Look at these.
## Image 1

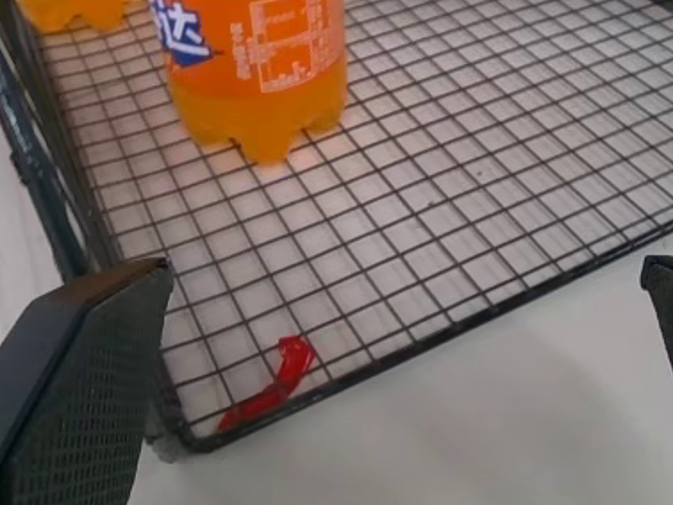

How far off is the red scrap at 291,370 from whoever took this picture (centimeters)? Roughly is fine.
19 centimetres
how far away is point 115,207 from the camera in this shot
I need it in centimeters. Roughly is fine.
24 centimetres
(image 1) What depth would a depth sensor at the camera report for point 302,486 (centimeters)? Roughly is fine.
17 centimetres
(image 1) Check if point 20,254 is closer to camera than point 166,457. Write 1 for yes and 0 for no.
0
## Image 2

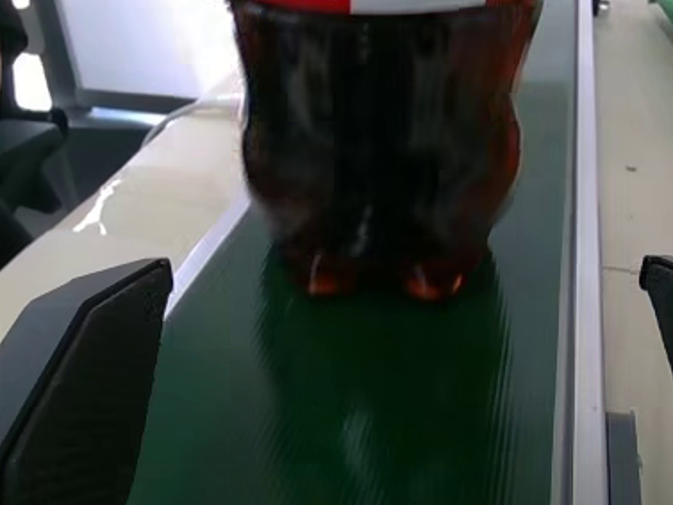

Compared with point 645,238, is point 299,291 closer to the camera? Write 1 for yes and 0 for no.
1
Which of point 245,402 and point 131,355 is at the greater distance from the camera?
point 245,402
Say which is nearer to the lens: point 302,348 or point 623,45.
point 302,348
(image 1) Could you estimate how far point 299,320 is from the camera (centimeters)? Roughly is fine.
20 centimetres
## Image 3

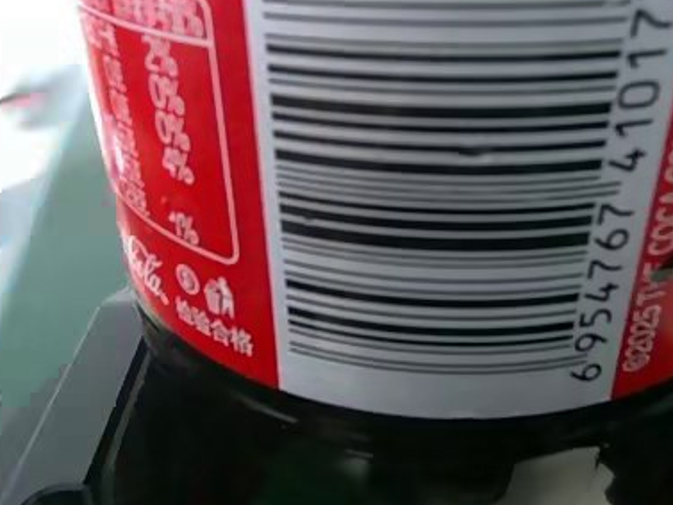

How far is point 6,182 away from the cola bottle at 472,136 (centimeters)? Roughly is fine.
30 centimetres
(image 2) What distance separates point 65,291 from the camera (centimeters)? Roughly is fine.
8 centimetres
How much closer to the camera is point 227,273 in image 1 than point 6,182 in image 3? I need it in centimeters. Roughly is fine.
10 centimetres
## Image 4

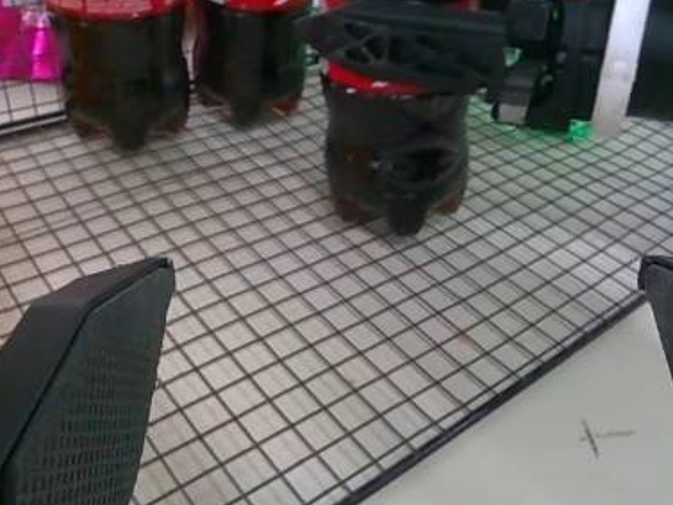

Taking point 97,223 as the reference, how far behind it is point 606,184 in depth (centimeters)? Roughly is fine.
6 centimetres
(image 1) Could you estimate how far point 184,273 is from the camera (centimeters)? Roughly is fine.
22 centimetres
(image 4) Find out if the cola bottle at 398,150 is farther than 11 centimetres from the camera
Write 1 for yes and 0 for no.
1
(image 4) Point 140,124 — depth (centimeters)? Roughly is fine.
33 centimetres
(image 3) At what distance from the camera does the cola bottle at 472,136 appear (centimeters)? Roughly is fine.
5 centimetres
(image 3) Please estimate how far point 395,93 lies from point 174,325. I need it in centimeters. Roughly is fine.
3 centimetres
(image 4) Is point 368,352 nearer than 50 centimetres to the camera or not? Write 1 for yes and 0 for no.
1
